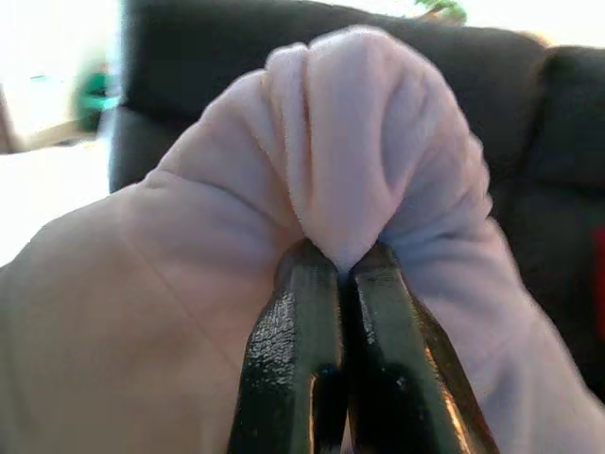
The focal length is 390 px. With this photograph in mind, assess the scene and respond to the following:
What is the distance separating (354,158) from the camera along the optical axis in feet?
0.271

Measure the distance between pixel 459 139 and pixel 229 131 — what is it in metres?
0.063

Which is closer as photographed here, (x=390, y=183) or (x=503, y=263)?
(x=390, y=183)

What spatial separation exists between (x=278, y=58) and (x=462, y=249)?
0.073 meters

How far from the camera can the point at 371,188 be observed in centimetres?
8.4

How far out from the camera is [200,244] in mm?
114

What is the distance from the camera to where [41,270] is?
125mm

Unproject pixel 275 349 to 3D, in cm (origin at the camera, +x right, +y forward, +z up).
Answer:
(-0.5, 6.0, -1.9)

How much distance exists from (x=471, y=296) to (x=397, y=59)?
67 millimetres

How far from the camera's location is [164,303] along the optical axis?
0.366ft

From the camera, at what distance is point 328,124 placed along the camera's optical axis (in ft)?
0.275

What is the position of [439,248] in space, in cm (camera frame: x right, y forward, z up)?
(3.7, 10.9, -0.7)

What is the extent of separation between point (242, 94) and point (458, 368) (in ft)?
0.282

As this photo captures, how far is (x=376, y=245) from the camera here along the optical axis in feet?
0.293

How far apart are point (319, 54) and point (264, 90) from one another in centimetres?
1.8

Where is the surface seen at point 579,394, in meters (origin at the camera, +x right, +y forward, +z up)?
(0.080, 0.112, -0.050)

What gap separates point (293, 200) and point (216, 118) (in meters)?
0.042

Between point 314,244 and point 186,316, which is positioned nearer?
point 314,244

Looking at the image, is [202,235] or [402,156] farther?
[202,235]

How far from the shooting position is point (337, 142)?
83mm

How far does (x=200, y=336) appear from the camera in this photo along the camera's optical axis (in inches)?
4.21
